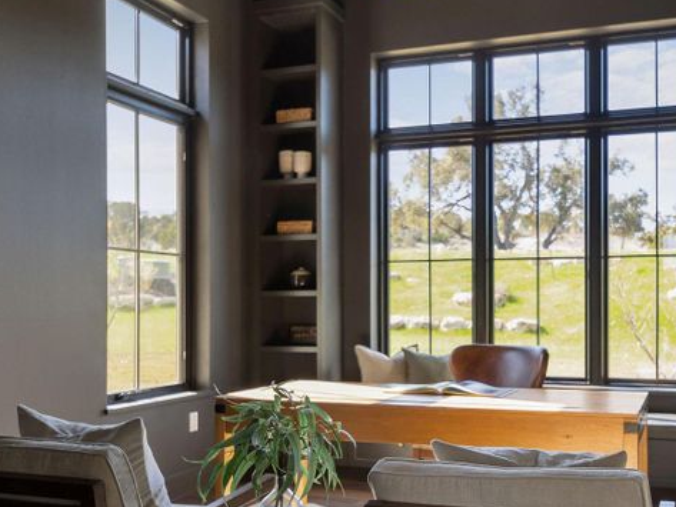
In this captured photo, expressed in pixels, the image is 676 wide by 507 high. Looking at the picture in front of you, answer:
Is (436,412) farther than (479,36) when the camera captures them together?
No

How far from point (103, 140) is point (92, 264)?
25.0 inches

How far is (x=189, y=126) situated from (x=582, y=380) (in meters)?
2.88

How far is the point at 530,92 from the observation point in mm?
4862

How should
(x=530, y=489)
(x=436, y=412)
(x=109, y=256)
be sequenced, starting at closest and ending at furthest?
(x=530, y=489)
(x=436, y=412)
(x=109, y=256)

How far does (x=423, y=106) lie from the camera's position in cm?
518

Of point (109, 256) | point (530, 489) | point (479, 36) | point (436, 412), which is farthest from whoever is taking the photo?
point (479, 36)

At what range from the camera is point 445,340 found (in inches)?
196

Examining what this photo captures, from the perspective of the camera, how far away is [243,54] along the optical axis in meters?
5.27

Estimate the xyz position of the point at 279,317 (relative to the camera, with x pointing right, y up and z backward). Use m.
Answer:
(-0.39, -0.45, -5.31)

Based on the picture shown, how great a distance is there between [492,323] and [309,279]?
126 centimetres

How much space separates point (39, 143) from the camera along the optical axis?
371 centimetres

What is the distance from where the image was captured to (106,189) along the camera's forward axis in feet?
13.4

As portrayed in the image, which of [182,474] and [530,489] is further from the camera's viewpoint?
[182,474]

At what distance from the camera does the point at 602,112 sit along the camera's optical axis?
462 cm

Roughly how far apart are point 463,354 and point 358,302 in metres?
1.23

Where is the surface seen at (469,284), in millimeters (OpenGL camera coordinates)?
(865, -206, -4920)

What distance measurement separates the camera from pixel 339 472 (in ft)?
16.2

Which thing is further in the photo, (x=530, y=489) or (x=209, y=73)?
(x=209, y=73)

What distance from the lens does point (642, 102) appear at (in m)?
4.54

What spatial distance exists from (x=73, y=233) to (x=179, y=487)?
61.9 inches

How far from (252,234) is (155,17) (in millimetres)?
1415

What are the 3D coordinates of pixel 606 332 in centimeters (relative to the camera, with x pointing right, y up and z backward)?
(167, -48, -452)
